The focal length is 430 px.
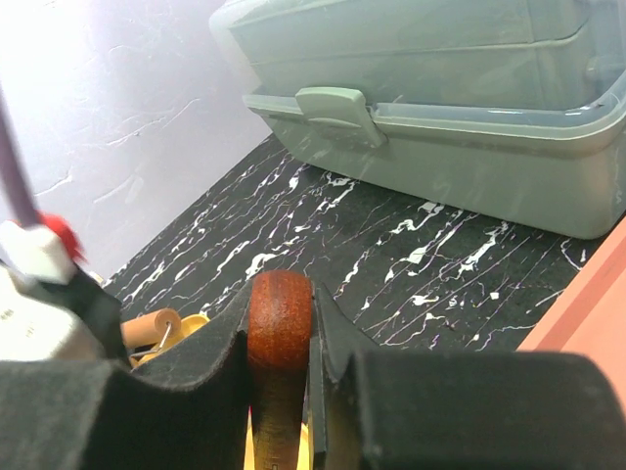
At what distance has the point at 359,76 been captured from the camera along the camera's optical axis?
35.3 centimetres

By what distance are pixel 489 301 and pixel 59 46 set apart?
0.63 meters

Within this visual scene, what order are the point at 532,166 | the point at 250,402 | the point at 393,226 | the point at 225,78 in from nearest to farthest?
the point at 250,402 < the point at 532,166 < the point at 393,226 < the point at 225,78

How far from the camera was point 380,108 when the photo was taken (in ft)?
1.08

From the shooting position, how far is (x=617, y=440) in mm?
30

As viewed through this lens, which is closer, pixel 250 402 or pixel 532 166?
pixel 250 402

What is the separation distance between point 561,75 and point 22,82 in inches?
25.15

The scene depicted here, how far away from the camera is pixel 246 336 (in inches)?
3.68

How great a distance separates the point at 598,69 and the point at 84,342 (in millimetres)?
269

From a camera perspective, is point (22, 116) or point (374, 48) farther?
point (22, 116)

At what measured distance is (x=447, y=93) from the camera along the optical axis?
29.2 cm

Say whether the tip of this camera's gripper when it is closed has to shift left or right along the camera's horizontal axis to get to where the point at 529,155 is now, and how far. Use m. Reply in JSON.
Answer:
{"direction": "right", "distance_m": 0.142}

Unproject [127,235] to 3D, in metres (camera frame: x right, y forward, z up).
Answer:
(-0.309, 0.700, -0.001)

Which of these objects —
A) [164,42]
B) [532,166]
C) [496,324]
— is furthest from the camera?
[164,42]

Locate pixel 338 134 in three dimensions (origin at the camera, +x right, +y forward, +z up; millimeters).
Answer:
(24, 391, 92)

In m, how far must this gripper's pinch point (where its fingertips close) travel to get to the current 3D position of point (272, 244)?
0.34

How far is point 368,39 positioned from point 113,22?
460mm

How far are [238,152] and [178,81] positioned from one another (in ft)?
0.48

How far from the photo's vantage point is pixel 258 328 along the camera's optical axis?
90 millimetres

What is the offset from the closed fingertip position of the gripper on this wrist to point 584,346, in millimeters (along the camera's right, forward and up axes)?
(164, 91, -44)

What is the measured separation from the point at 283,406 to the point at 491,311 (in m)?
0.24

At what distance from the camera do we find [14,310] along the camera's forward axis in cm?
14.2

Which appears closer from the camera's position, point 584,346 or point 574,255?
point 584,346

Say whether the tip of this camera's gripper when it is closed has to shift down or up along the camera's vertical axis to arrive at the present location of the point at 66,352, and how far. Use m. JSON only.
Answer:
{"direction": "down", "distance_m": 0.019}

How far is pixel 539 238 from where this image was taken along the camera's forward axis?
0.32m

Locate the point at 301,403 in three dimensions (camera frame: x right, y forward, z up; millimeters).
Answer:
(-3, 98, -39)

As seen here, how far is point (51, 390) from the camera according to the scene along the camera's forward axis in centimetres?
3.1
